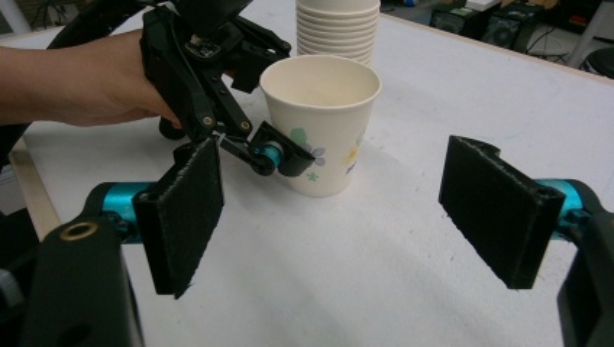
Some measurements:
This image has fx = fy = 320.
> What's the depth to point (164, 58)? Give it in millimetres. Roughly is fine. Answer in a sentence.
The camera is separated from point (164, 58) by 178 mm.
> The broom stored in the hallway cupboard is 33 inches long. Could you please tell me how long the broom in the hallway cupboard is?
It is 33 inches long.
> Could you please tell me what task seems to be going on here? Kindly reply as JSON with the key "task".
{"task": "handling paper cups on a table with grippers"}
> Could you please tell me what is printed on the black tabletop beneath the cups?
The tabletop is actually white, and it looks plain with no print on it.
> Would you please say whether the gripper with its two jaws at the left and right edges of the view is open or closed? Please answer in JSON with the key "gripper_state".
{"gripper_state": "open"}
